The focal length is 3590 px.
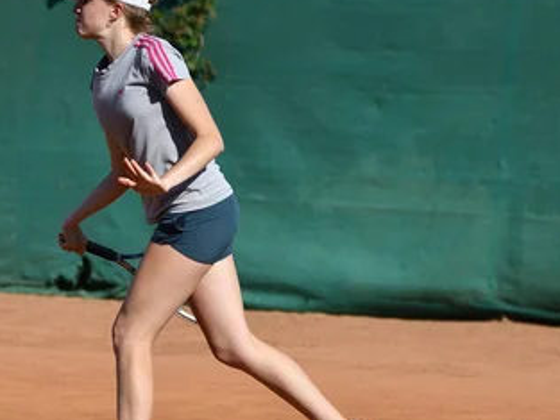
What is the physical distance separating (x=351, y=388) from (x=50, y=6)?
526cm

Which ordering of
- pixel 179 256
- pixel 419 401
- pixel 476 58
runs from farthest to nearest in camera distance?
pixel 476 58, pixel 419 401, pixel 179 256

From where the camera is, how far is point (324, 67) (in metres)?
19.7

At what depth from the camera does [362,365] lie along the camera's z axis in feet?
57.3

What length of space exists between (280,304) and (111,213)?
3.81 ft

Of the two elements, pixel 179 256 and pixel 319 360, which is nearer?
pixel 179 256

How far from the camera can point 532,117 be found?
19.1m

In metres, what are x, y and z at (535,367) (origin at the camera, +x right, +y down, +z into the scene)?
(1.25, 0.77, 17.53)

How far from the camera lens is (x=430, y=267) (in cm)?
1948

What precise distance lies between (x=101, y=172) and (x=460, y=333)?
262 centimetres

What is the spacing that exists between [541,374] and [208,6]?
372 centimetres

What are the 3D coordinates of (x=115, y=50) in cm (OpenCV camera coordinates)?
(-46, -45, 1009)

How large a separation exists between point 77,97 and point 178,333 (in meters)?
2.11

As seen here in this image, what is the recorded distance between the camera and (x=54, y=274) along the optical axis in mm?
20884

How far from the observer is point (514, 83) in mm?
19108

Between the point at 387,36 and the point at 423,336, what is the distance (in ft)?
5.74

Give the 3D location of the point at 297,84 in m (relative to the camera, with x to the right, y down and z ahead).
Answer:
(0.10, -0.69, 19.77)

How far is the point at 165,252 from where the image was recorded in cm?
987

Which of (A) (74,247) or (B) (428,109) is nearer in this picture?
(A) (74,247)

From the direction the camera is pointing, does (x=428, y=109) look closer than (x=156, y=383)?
No

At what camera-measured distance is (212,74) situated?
788 inches

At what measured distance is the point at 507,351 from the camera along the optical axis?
1823cm

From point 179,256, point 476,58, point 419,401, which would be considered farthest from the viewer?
point 476,58
